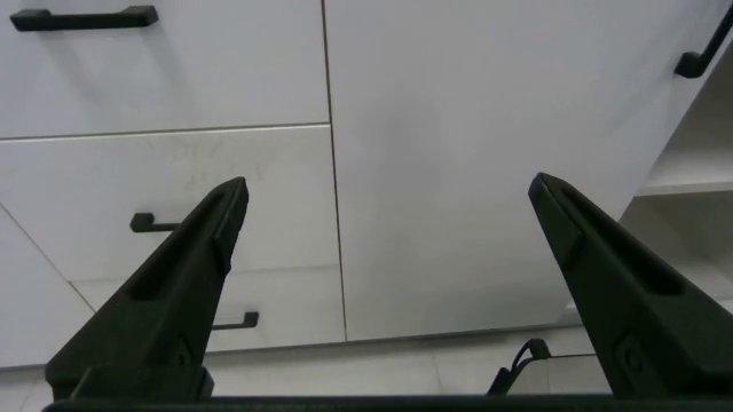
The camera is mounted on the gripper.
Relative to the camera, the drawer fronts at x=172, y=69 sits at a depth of 331 millimeters.
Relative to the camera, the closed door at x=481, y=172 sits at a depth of 438 millimeters.
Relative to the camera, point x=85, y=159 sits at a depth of 384 millimeters.
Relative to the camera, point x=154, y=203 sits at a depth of 425 millimeters.
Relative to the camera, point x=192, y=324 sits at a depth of 85 millimeters.
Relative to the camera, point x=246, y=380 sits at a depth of 701 millimeters.
